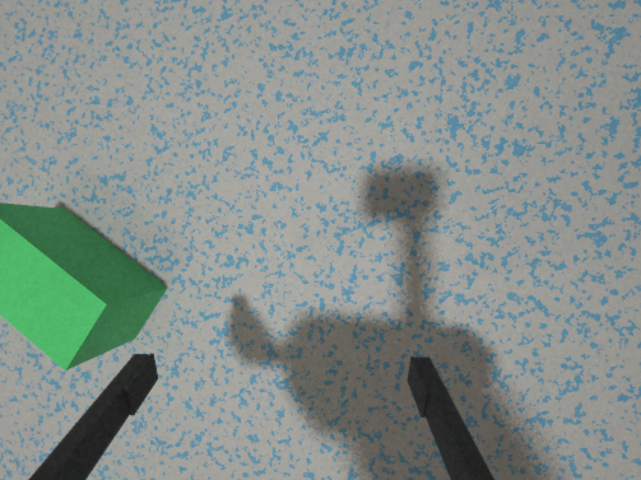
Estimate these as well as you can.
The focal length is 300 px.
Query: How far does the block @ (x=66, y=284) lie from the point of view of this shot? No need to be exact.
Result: 15 cm
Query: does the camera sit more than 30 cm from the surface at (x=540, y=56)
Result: no
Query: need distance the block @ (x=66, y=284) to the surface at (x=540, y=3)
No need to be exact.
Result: 29 cm
